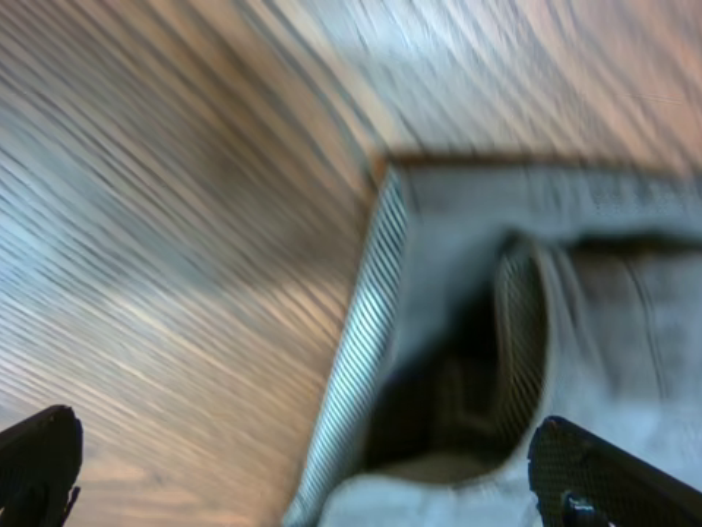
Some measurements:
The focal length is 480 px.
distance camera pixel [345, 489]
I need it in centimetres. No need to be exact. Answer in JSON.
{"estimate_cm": 21}
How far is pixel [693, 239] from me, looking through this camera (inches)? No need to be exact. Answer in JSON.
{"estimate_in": 7}
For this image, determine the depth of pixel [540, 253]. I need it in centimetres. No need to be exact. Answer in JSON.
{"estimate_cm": 16}
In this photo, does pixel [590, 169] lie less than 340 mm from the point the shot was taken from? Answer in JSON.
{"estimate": true}
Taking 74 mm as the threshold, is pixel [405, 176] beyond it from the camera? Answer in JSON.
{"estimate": true}
